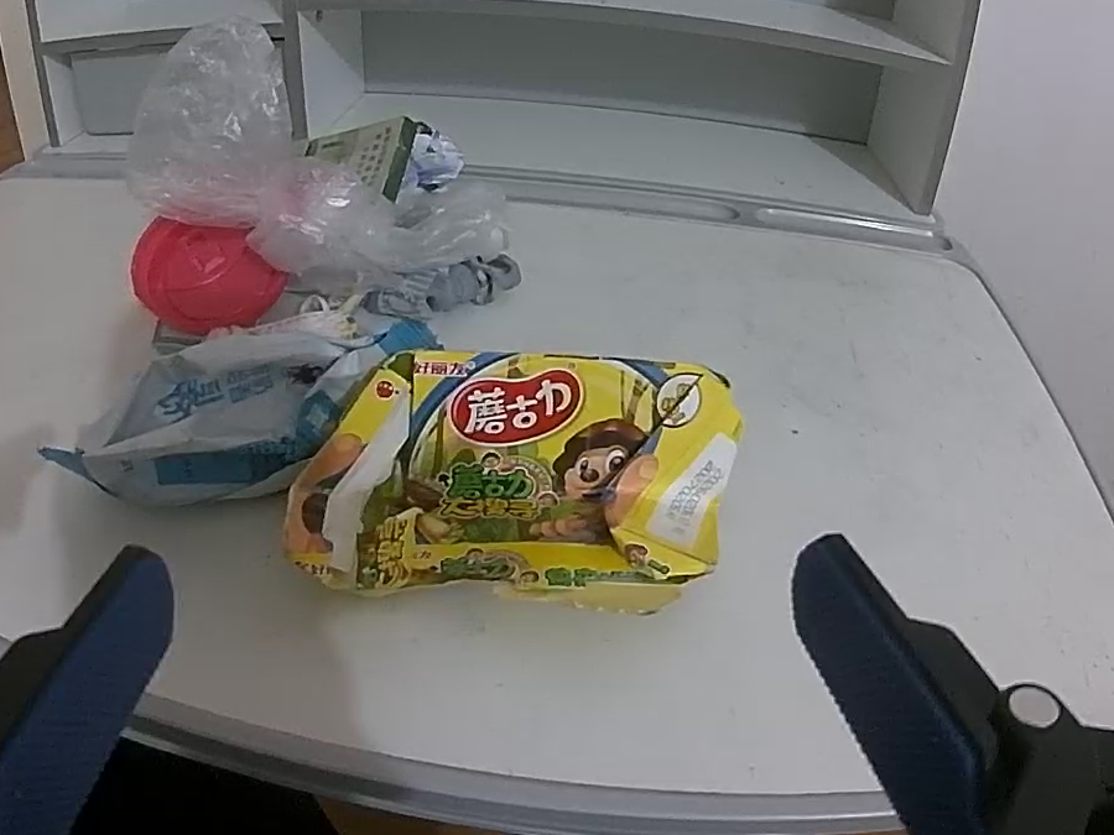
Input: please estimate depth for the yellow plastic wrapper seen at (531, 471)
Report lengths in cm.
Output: Approximately 27.7 cm.
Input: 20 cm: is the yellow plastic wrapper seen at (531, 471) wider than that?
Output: Nope.
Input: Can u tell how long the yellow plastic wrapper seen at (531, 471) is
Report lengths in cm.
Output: Approximately 15.0 cm.
